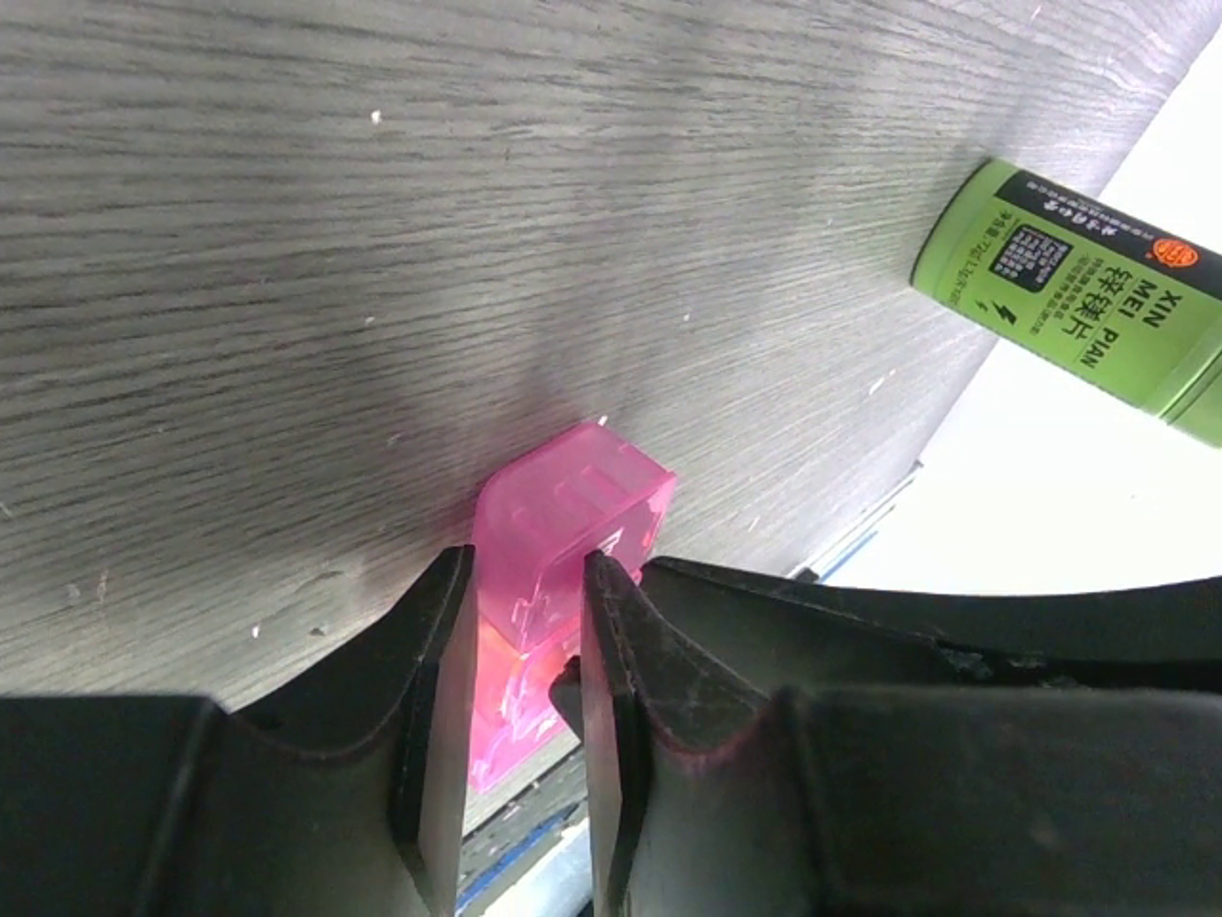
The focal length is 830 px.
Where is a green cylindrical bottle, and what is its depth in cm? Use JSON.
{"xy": [1121, 287], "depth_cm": 24.2}
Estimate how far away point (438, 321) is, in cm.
11.4
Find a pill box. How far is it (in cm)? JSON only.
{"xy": [577, 486], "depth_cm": 14.8}
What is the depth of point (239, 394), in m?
0.096
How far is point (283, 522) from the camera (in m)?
0.116
